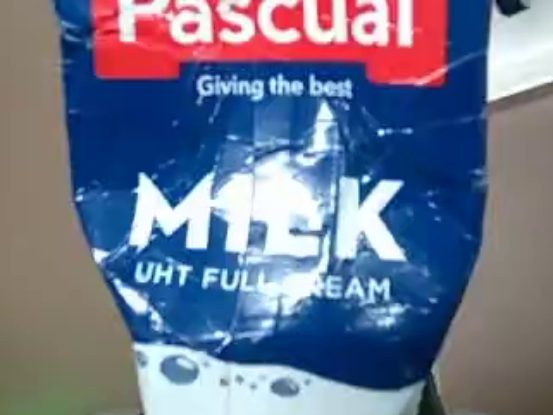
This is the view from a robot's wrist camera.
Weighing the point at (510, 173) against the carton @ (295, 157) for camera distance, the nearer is the carton @ (295, 157).
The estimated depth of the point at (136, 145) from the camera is nine centimetres.
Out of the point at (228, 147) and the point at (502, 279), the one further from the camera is the point at (502, 279).
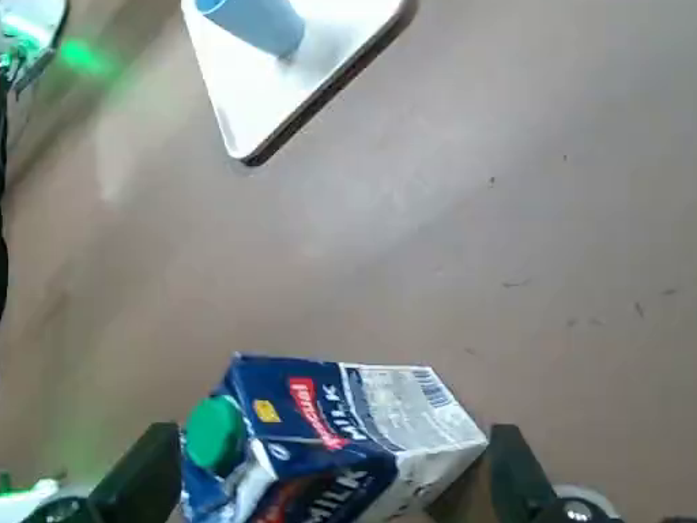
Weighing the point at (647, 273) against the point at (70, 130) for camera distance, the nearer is the point at (647, 273).
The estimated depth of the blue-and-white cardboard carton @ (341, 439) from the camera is twenty-six centimetres.
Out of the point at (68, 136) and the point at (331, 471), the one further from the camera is the point at (68, 136).
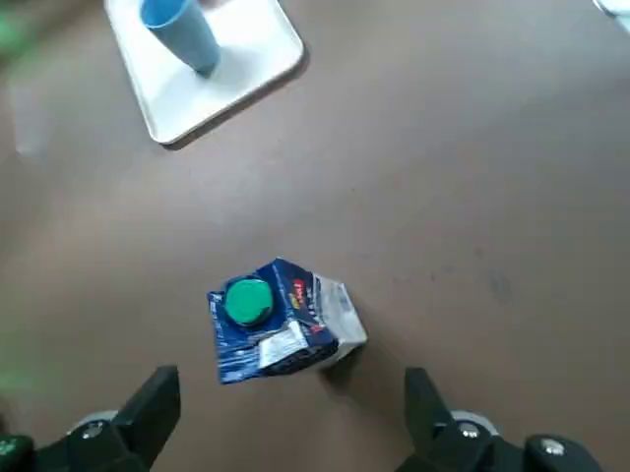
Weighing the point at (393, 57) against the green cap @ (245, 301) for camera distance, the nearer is the green cap @ (245, 301).
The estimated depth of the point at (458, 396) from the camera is thirty-eight centimetres.
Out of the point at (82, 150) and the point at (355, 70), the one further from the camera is the point at (82, 150).
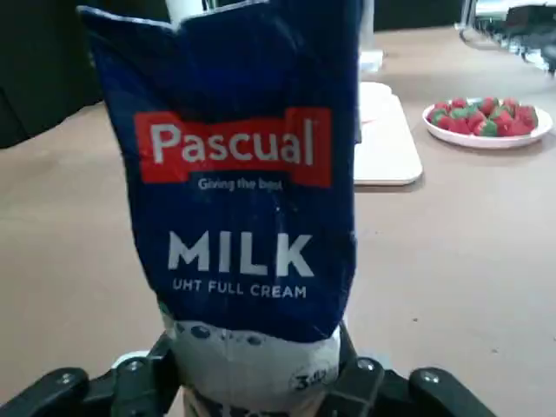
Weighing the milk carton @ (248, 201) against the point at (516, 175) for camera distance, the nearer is the milk carton @ (248, 201).
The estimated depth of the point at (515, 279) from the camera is thirty centimetres.
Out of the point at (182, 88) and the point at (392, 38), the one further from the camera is the point at (392, 38).
